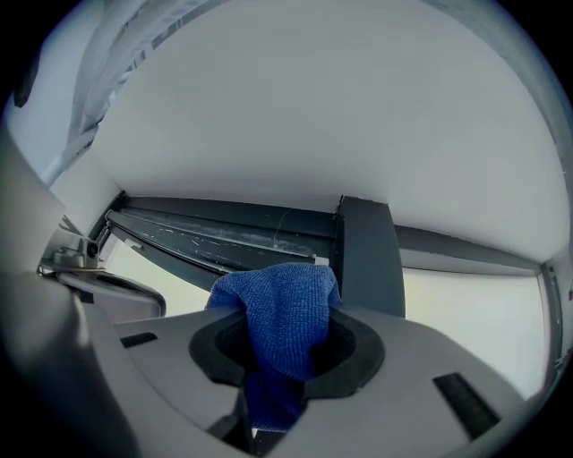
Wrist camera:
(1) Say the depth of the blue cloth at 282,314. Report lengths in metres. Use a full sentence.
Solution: The blue cloth at 282,314 appears at a camera distance of 0.066 m.
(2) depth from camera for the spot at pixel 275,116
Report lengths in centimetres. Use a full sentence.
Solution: From the lens, the spot at pixel 275,116 is about 12.7 cm away.
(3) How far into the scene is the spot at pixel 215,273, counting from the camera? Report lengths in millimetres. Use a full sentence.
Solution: The range from the camera to the spot at pixel 215,273 is 175 mm.
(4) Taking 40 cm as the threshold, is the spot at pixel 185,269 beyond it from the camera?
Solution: No.
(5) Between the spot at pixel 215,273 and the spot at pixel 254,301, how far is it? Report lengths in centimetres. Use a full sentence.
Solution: The distance of the spot at pixel 254,301 from the spot at pixel 215,273 is about 13.6 cm.
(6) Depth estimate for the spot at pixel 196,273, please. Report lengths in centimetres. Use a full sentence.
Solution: The estimated depth of the spot at pixel 196,273 from the camera is 17.9 cm.
